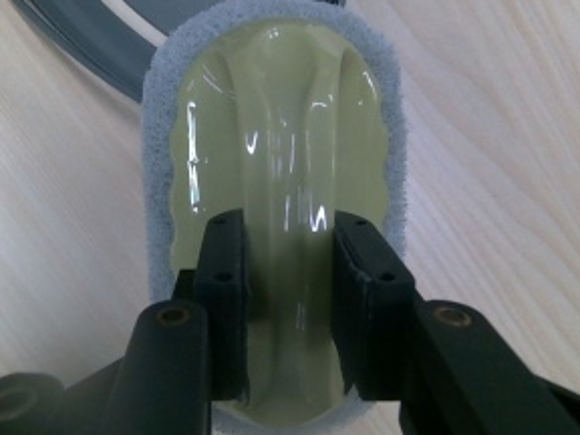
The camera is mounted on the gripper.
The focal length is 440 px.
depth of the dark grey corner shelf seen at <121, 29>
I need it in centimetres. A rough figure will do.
Approximately 21 centimetres.
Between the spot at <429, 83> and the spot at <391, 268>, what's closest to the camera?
The spot at <391, 268>.
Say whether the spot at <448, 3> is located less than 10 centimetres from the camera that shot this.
Nope.
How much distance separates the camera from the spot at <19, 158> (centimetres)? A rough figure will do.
Approximately 22 centimetres.
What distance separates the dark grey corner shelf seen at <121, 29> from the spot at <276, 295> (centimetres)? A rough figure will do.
Approximately 18 centimetres.
